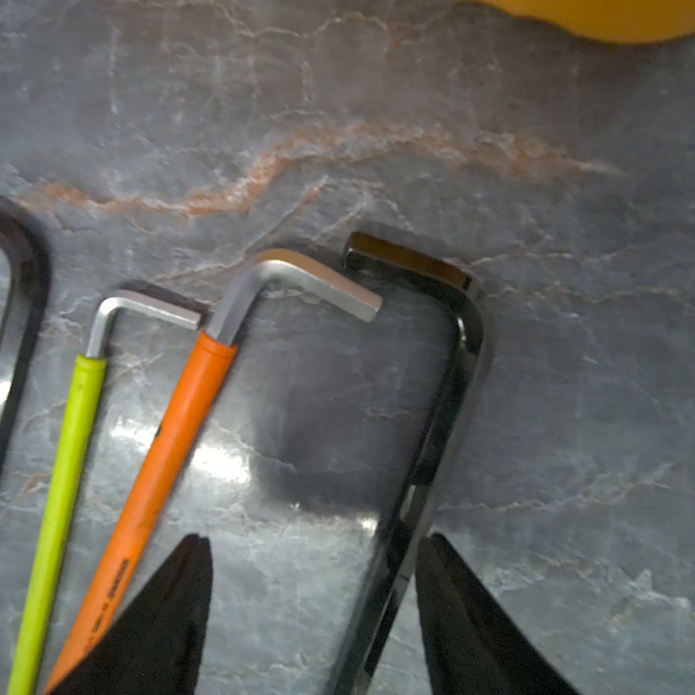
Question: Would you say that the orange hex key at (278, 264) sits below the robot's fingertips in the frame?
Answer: no

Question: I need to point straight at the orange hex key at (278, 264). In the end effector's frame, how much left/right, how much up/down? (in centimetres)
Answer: left: 0.9 centimetres; up: 5.7 centimetres

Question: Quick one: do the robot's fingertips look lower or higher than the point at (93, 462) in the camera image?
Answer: lower

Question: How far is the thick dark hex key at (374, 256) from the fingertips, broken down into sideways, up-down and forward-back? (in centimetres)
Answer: right: 1.7 centimetres; up: 6.0 centimetres; forward: 4.0 centimetres

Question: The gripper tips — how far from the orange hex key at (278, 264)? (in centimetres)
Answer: 7.3 centimetres

